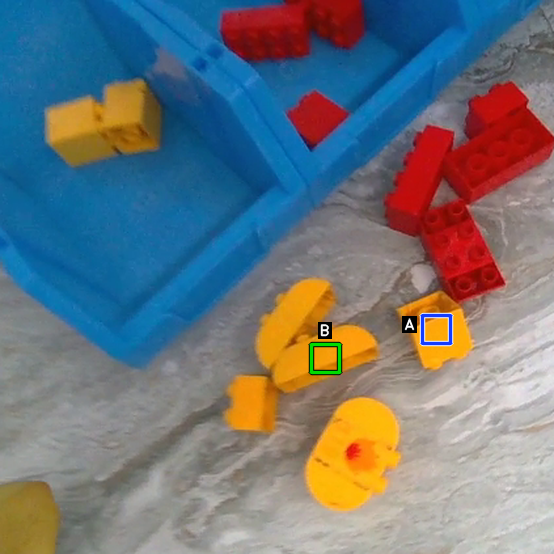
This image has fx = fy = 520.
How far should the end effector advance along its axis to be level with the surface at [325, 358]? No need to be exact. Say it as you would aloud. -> Nineteen centimetres
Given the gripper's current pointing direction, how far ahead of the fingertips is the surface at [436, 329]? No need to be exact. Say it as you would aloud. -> Twenty centimetres
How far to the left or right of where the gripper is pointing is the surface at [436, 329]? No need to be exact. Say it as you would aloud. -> Right by seven centimetres
